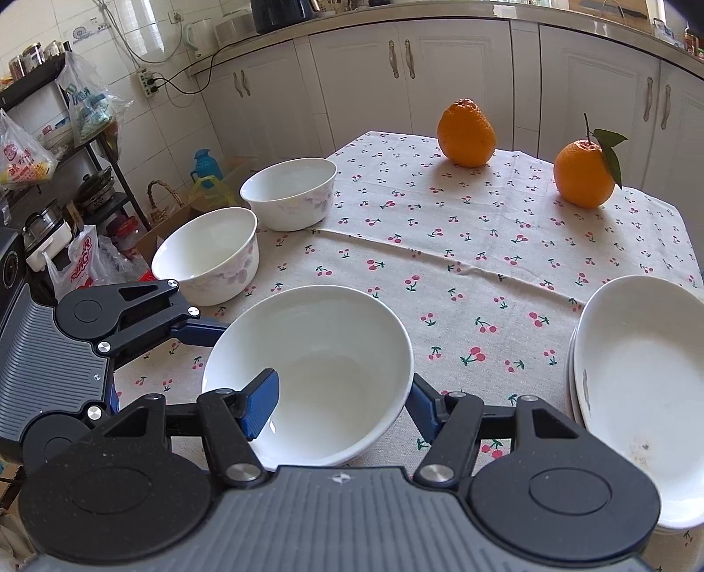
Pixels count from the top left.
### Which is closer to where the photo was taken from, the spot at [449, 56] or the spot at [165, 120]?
Should be the spot at [449, 56].

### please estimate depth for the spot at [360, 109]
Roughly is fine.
1114 mm.

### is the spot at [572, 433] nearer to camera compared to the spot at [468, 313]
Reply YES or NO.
YES.

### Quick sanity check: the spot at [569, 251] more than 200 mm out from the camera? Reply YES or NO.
YES.

